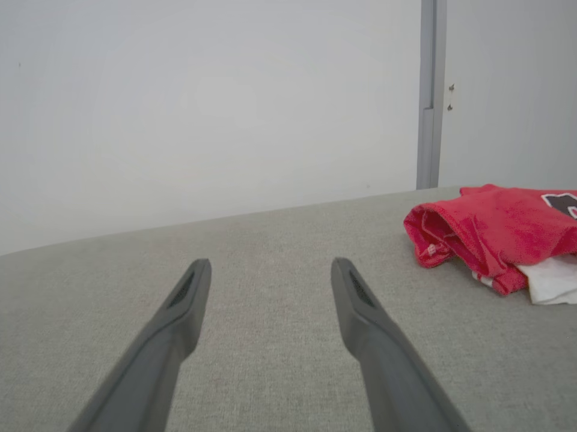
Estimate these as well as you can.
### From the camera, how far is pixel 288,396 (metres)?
Roughly 0.210 m.

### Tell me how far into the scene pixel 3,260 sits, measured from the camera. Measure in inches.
Roughly 20.9 in.

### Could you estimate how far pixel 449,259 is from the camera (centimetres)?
Roughly 30.7 cm.

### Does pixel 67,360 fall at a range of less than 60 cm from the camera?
Yes.

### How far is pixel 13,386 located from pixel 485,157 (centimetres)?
Roughly 86.9 cm.

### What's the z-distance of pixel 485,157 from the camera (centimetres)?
Roughly 68.7 cm.

